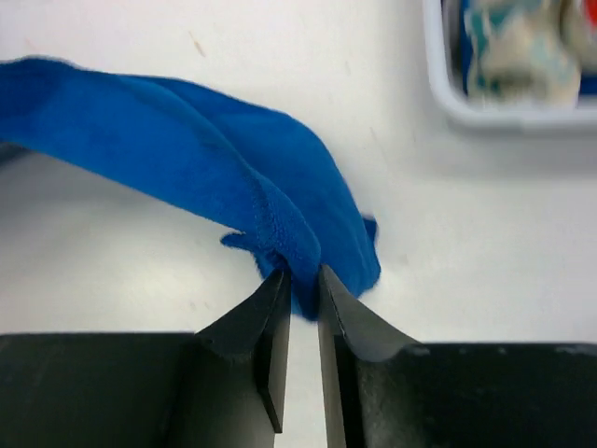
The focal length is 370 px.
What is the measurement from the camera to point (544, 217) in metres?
0.35

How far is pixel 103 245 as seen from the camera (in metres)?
0.42

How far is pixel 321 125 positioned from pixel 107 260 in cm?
28.4

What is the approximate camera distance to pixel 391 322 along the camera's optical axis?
352 mm

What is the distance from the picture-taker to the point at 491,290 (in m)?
0.34

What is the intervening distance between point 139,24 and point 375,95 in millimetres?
331

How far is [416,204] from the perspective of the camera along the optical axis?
0.37 m

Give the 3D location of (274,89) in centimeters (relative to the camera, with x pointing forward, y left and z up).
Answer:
(42.7, 3.7, 16.4)

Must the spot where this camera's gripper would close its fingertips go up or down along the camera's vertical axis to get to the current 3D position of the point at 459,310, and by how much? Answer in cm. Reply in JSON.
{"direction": "down", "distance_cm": 5.8}

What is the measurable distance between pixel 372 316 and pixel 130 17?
22.03 inches

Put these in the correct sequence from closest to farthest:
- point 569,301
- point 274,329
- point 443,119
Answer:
point 274,329 < point 569,301 < point 443,119

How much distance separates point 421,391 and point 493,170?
0.39 m

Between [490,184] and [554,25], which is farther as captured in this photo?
[490,184]

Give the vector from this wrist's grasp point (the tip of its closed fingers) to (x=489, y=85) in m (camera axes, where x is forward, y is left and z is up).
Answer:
(0.141, -0.148, 0.133)

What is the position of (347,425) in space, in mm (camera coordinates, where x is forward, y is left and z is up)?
(64, -7, -34)

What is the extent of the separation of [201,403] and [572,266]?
0.40m

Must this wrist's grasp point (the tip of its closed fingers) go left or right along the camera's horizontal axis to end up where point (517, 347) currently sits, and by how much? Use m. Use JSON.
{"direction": "right", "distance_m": 0.021}

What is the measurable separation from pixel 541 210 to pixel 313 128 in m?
0.24

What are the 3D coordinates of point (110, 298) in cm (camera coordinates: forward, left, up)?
(40.1, 21.5, -7.5)

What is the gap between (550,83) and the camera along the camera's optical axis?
0.841 ft

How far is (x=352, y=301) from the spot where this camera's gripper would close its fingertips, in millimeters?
50

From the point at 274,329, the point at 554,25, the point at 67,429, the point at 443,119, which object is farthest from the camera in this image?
the point at 443,119

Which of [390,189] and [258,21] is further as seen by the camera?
[258,21]

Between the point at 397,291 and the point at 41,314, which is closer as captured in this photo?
the point at 397,291

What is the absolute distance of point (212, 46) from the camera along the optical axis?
455 millimetres

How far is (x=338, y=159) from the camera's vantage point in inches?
15.54

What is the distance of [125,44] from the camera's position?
47.7 cm
